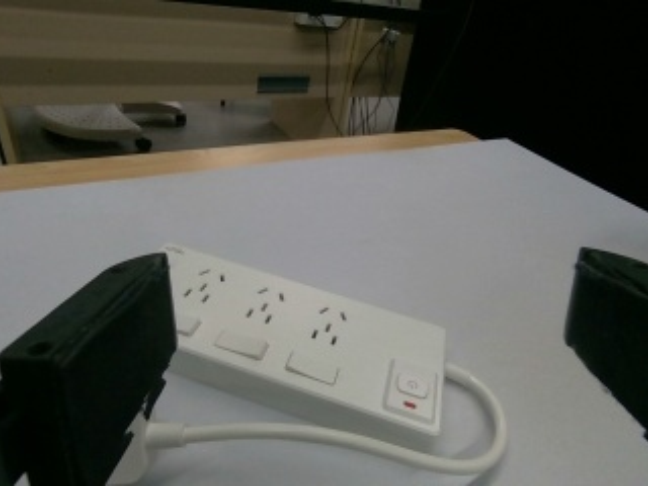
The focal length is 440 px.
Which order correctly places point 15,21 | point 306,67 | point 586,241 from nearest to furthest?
point 586,241, point 15,21, point 306,67

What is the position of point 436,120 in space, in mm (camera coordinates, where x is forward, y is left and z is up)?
(1494, -382, 417)

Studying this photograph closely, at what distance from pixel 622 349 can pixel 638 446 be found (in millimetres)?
263

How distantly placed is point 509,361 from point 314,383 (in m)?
0.158

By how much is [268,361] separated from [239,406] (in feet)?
0.103

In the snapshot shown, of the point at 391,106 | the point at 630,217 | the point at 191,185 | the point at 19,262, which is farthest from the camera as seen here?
the point at 391,106

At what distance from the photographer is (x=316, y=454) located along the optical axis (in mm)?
237

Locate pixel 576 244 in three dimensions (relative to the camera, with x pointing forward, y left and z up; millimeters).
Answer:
(480, -277, -1)

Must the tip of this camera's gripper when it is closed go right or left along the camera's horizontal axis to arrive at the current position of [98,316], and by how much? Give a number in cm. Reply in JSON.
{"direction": "left", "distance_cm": 4.6}

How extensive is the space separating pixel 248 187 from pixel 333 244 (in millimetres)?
125

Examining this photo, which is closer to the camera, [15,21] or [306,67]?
[15,21]

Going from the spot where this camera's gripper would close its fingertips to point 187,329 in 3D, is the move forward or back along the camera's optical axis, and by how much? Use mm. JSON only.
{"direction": "forward", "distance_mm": 145}

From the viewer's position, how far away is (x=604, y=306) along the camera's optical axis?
3.29 inches

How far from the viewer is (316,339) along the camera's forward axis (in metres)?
0.272

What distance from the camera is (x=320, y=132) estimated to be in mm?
2043

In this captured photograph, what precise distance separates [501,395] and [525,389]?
0.070ft

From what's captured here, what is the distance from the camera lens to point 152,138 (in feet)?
6.782

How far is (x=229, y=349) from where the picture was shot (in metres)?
0.254

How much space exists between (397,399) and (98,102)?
5.085 feet

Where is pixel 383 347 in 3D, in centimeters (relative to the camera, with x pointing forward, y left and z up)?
(27.6, -3.7, -6.6)

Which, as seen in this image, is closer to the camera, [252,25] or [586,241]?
[586,241]

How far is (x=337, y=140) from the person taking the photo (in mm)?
671

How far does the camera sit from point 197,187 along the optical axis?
0.452 meters

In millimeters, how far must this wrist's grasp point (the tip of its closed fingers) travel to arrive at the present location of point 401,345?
180

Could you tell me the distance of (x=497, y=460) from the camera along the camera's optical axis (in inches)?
9.12

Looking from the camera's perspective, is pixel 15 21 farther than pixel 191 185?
Yes

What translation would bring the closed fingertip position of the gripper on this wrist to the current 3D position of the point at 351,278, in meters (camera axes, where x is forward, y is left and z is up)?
(0.256, -0.013, -0.022)
